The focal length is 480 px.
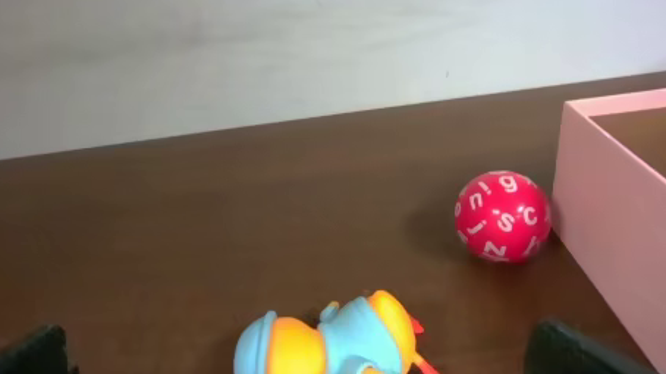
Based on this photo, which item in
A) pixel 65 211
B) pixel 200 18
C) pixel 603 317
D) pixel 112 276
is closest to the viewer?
pixel 603 317

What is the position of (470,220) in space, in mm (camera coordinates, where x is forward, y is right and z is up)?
(335, 94, -23)

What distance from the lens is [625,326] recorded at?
0.293 meters

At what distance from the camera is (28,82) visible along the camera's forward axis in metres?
0.607

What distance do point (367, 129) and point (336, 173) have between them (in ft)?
0.346

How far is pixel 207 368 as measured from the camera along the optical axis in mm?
301

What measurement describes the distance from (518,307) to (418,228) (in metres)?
0.107

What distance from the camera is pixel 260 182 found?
49.9 centimetres

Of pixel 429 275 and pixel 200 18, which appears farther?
pixel 200 18

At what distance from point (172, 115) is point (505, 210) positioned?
1.527 feet

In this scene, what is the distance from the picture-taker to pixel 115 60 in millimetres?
594

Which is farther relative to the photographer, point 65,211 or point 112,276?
point 65,211

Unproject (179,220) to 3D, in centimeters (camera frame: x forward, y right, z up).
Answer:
(45.6, -15.0, -3.3)

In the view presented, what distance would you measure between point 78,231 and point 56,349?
42.9 centimetres

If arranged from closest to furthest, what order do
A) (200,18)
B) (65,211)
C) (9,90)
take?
(65,211)
(200,18)
(9,90)

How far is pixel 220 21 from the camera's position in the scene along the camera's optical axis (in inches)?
22.53

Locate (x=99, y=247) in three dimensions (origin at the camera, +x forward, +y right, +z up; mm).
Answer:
(434, -220, -56)

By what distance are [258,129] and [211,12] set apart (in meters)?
0.155

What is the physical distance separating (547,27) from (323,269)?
1.400ft

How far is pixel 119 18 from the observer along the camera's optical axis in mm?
568

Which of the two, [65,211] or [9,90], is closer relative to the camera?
[65,211]

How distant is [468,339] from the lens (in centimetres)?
30.0

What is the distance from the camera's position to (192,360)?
0.309m
